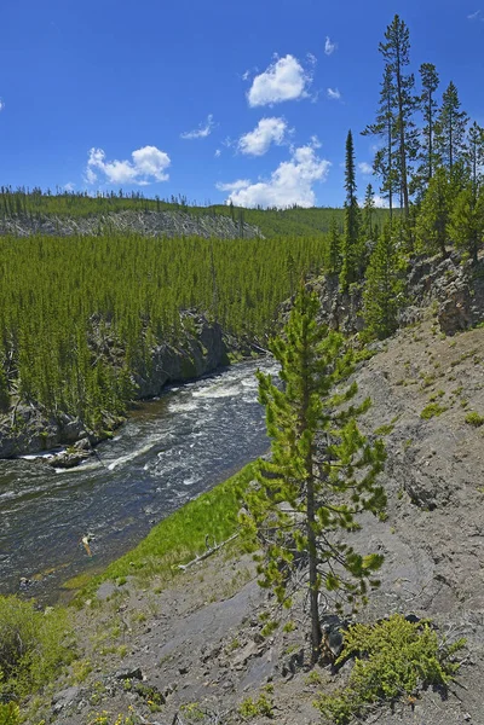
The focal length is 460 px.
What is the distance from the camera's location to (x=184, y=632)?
19188 millimetres

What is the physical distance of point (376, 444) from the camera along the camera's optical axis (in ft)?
43.9

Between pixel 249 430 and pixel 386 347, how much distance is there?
2123 cm

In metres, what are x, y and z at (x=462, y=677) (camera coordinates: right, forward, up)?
(4.80, 10.00, -6.86)

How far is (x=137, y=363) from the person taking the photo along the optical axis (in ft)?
253

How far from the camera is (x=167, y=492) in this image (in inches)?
1497

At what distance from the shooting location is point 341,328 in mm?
53688

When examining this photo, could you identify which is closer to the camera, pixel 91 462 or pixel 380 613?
pixel 380 613

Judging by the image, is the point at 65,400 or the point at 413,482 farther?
the point at 65,400

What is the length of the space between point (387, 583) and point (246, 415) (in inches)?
1739

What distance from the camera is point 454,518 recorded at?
1594cm

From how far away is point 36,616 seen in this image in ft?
66.2

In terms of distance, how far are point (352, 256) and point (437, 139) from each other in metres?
16.4

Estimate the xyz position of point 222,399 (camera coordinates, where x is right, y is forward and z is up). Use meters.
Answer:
(-2.99, 68.94, -5.53)

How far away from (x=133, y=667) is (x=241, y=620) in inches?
169

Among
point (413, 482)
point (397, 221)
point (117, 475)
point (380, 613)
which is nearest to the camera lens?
point (380, 613)

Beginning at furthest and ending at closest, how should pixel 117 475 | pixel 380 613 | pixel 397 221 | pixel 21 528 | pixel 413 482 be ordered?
pixel 397 221 > pixel 117 475 > pixel 21 528 > pixel 413 482 > pixel 380 613

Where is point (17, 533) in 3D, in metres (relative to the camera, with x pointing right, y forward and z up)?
(-16.10, 32.97, -12.28)

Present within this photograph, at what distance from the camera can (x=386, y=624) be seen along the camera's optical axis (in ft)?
39.0

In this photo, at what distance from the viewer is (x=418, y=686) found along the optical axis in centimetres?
997

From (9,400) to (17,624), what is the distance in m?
41.8

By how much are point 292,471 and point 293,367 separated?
3.02 meters

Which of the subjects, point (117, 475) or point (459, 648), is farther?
point (117, 475)
